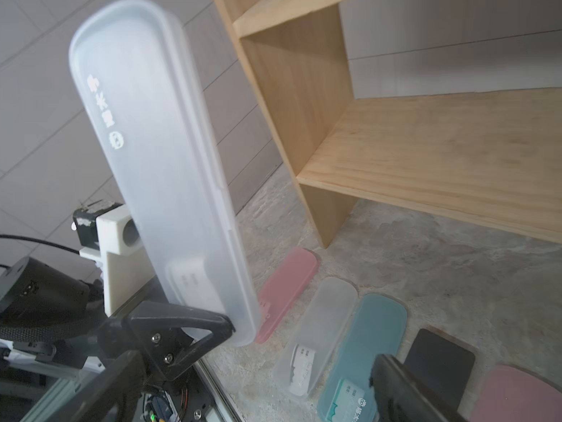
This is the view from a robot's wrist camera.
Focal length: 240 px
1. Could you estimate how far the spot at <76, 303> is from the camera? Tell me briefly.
I'd estimate 223 mm.
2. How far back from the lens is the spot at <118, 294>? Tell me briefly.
Somewhere near 200 mm.
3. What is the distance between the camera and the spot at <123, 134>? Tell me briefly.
Somewhere near 142 mm.
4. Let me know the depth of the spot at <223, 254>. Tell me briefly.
It's about 163 mm away.
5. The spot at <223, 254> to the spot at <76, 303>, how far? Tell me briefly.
They're about 190 mm apart.
